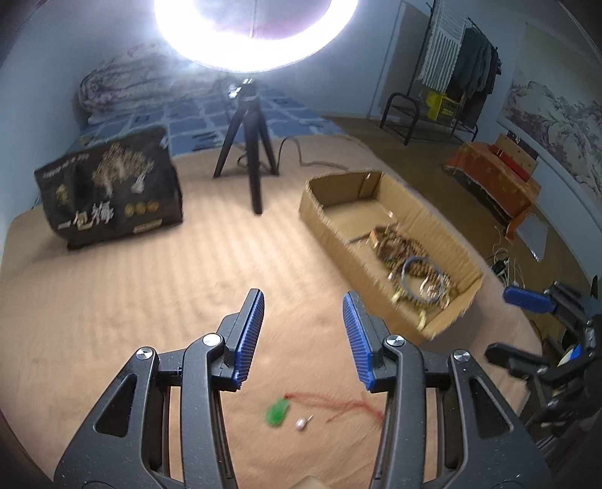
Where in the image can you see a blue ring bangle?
(421, 276)

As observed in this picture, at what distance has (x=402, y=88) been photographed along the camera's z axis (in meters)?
1.81

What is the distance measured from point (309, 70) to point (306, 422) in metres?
1.85

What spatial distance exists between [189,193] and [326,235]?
248 millimetres

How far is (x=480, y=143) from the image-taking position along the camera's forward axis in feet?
4.40

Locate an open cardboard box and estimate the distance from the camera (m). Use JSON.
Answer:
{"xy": [312, 205], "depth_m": 0.296}

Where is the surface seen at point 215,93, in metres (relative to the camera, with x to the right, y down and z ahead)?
(-0.396, -0.658, 0.855)

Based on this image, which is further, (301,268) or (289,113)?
(289,113)

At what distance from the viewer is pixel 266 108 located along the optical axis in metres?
0.78

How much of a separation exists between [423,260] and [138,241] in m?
0.42

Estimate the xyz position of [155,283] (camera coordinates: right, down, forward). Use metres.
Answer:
(-0.181, 0.057, 0.243)

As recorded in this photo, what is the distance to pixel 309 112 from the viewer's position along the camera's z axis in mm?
799

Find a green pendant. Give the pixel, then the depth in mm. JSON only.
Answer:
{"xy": [277, 413], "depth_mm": 173}

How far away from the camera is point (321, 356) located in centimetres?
22.1

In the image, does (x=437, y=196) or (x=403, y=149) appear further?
(x=403, y=149)

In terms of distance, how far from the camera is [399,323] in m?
0.21

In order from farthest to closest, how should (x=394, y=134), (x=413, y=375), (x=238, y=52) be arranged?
(x=394, y=134), (x=238, y=52), (x=413, y=375)

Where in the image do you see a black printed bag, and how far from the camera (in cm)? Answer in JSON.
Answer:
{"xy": [109, 187], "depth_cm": 22.8}

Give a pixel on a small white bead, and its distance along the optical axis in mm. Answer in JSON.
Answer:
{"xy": [300, 425], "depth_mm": 165}

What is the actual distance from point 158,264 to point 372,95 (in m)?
2.17

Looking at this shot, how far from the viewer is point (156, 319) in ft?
0.70

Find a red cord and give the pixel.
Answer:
[338,404]

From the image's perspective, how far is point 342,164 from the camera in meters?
0.51
